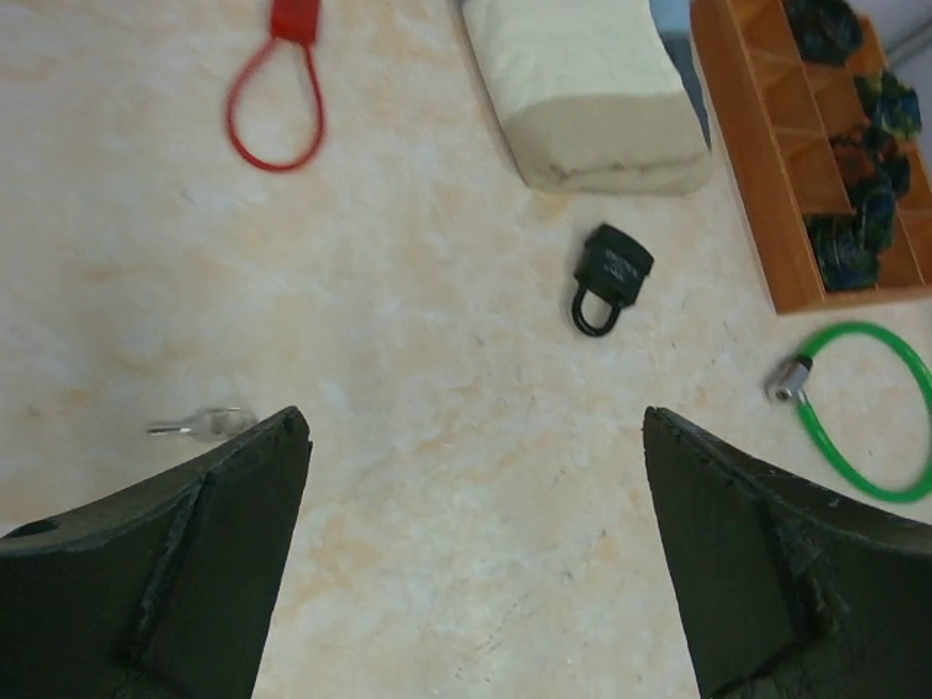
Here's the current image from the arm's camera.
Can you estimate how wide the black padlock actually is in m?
The span of the black padlock from edge to edge is 0.051 metres.

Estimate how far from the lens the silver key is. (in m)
The depth at the silver key is 0.324 metres.

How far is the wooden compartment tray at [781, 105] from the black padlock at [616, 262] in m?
distance from the wooden compartment tray at [781, 105] to the black padlock at [616, 262] is roughly 0.333 metres

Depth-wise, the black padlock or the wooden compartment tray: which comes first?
Between the black padlock and the wooden compartment tray, the one closer to the camera is the black padlock.

